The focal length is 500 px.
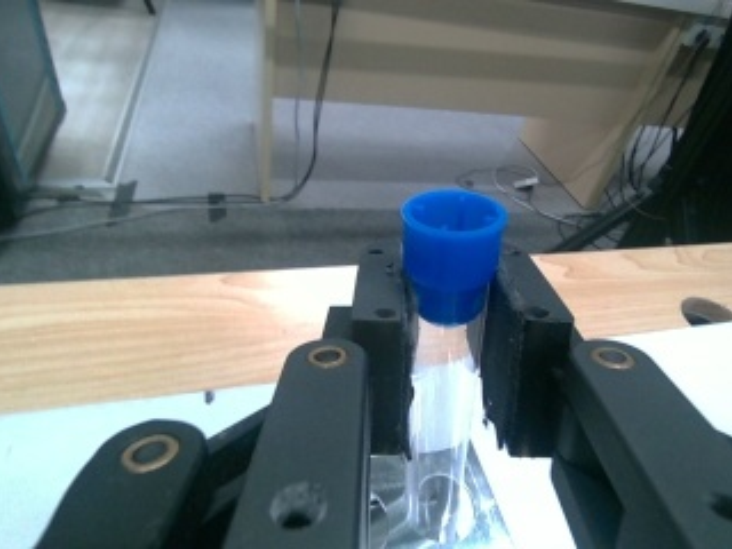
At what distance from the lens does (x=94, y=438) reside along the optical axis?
20.4cm

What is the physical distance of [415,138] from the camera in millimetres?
2052

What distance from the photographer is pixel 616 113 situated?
1.59 meters

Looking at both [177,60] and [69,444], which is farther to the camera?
[177,60]

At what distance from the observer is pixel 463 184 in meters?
1.80

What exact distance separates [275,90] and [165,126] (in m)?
0.69

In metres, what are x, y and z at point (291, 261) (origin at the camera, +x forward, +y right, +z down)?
(1.353, -0.199, -0.034)

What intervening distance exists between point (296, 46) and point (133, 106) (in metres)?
0.96

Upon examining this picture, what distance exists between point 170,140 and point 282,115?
50.2 centimetres

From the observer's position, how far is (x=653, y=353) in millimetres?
287

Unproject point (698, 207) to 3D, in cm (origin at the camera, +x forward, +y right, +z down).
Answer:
(126.1, 87.7, -17.8)

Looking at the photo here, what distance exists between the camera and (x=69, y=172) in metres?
1.51

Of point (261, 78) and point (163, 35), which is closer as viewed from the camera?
point (261, 78)

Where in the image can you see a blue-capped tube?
[451, 275]

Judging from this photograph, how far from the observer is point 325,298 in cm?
31.3

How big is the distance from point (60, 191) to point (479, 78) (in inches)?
48.66

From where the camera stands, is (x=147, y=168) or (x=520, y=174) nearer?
(x=147, y=168)

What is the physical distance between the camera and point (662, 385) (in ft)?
0.21
